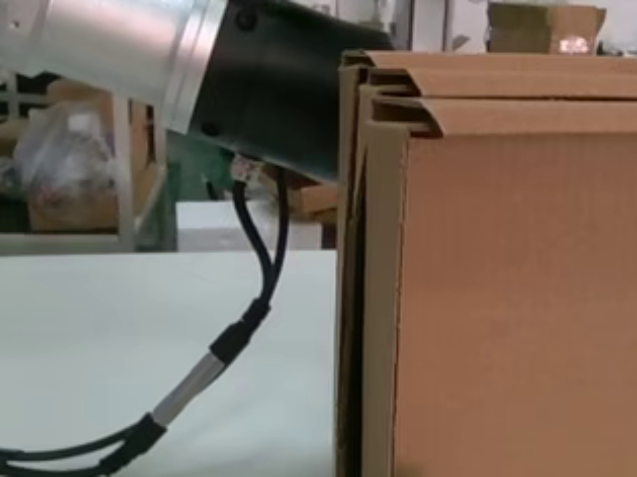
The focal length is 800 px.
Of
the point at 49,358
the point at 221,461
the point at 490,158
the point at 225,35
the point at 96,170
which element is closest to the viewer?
the point at 490,158

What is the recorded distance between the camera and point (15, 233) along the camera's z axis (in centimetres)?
186.7

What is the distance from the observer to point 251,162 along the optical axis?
1.264 ft

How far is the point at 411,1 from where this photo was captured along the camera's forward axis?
3.86 meters

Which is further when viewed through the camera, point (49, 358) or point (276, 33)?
point (49, 358)

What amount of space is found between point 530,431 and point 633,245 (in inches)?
2.25

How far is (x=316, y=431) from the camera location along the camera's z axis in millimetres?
491

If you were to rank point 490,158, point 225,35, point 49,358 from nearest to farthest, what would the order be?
1. point 490,158
2. point 225,35
3. point 49,358

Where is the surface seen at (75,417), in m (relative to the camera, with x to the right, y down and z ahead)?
(-0.151, 0.111, 0.498)

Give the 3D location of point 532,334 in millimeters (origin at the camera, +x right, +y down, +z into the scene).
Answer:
(57, 25, 207)

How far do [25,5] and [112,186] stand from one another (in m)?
1.50

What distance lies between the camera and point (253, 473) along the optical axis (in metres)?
0.45

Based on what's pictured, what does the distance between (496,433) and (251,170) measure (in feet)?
0.70

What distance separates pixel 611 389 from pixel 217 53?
220 millimetres

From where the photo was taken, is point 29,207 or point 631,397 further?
point 29,207

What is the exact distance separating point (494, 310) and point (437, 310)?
0.050 feet

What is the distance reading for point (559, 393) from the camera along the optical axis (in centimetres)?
21.1

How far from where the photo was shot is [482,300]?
20.5 centimetres

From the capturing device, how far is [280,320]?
0.64m

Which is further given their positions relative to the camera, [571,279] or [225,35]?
[225,35]

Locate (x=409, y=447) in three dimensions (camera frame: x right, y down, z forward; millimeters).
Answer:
(24, 55, 208)

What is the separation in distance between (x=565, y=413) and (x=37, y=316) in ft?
1.70

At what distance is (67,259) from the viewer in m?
0.76
